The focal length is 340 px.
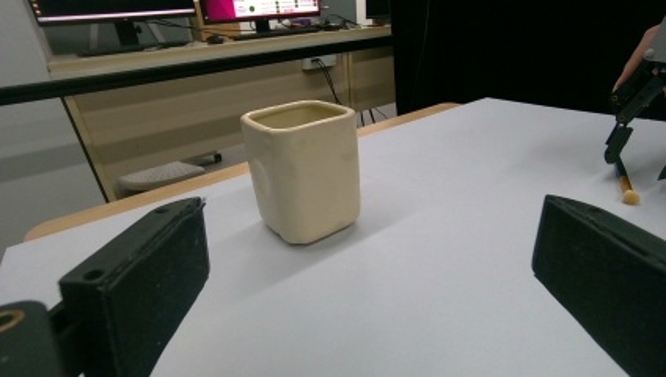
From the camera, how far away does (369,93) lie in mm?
1871

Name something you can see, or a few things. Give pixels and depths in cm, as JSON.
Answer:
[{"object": "cream cup", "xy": [303, 168], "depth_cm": 26.4}]

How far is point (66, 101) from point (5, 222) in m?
0.44

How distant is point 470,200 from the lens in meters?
0.35

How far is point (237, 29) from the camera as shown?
1.83 m

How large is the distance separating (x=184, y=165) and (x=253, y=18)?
0.87 metres

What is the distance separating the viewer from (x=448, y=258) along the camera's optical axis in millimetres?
270

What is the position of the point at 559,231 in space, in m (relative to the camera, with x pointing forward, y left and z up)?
(0.080, -0.054, -0.010)

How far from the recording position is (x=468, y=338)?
203 millimetres

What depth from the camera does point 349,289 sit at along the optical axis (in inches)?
9.78

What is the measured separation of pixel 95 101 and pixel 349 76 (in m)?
1.11

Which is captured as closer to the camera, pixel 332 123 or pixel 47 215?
pixel 332 123

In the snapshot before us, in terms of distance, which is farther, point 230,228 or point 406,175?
point 406,175

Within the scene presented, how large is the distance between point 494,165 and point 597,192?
10.9cm

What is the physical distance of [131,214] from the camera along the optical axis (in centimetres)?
38.5

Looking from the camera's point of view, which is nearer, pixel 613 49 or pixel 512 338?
pixel 512 338

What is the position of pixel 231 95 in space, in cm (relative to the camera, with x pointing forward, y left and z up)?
(144.8, 43.4, 39.9)

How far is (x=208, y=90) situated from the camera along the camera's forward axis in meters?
1.39
